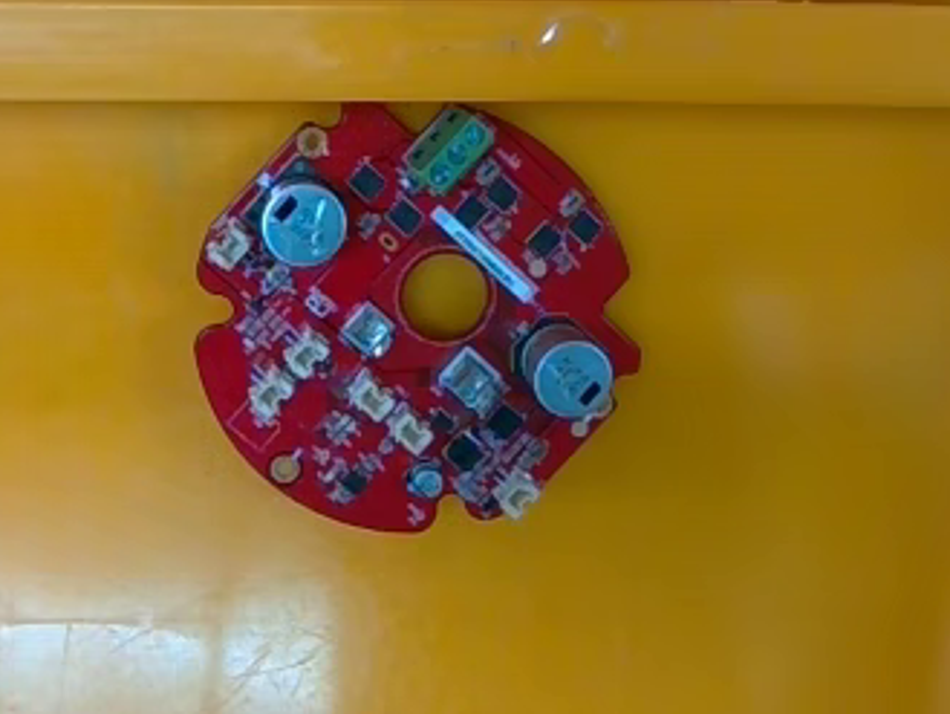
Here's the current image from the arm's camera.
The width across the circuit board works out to 3.6 inches.
